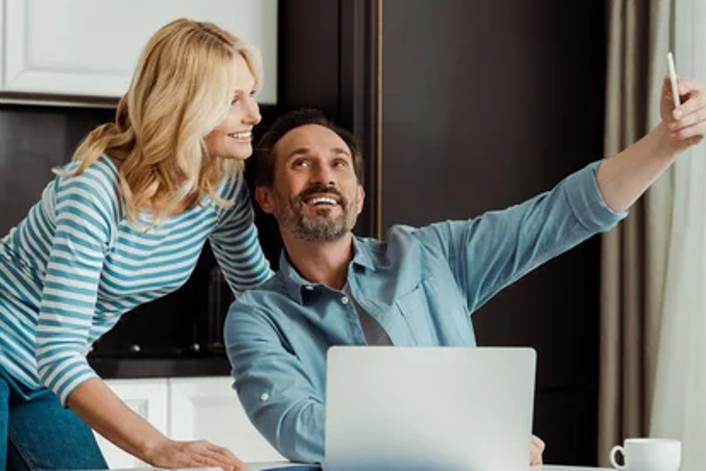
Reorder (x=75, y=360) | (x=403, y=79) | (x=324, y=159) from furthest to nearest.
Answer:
(x=403, y=79)
(x=324, y=159)
(x=75, y=360)

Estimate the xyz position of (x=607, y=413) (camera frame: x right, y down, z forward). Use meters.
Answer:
(0.64, 0.45, 3.69)

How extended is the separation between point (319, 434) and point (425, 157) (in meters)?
1.68

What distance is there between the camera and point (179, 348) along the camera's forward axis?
4.03 m

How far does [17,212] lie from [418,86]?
113 cm

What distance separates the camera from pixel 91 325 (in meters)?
2.22

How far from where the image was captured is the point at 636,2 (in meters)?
3.65

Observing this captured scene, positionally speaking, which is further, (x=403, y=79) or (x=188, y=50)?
(x=403, y=79)

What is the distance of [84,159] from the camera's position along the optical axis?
6.94 feet

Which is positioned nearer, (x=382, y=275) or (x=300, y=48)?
(x=382, y=275)

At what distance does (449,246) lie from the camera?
2427mm

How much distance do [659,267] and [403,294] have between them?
1.42 metres

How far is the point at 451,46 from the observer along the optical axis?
12.0 feet

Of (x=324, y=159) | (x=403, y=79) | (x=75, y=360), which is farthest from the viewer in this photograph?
(x=403, y=79)

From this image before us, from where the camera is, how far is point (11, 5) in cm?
353

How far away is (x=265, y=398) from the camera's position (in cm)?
208

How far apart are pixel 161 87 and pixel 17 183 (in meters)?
1.82

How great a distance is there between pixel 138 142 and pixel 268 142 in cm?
35

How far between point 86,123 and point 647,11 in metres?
1.50

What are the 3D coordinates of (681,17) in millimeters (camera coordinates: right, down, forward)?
(773, -512, 3475)

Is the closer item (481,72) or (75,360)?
(75,360)

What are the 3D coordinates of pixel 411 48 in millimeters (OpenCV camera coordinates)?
(143, -454, 3596)

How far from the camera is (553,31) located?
376 centimetres
